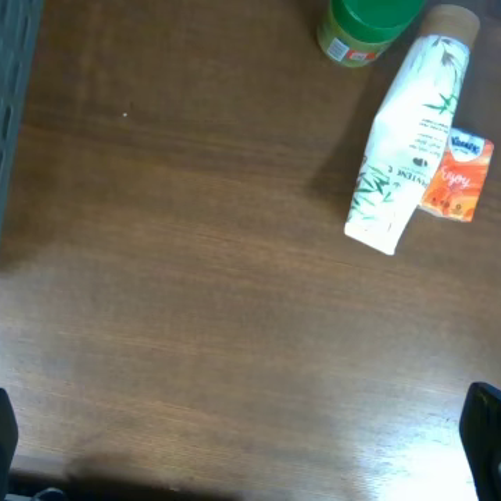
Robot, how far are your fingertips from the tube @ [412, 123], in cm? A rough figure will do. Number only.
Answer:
36
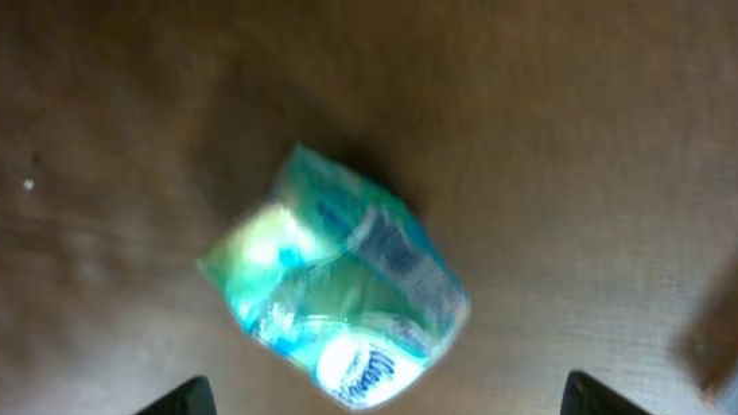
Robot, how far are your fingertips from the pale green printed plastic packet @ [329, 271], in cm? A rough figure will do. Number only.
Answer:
3
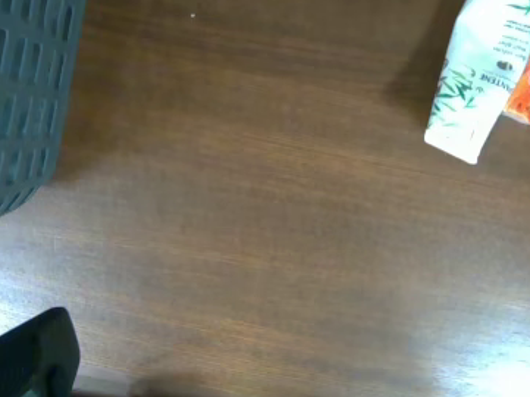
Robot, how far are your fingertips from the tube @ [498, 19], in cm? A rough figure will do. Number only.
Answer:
36
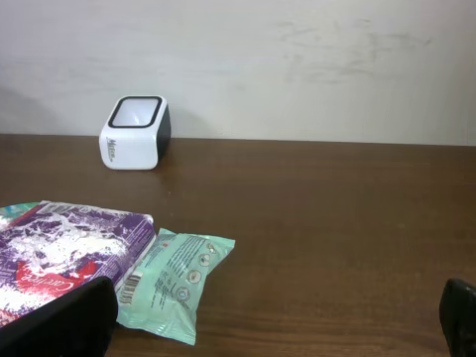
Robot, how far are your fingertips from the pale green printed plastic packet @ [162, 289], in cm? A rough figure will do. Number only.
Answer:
20
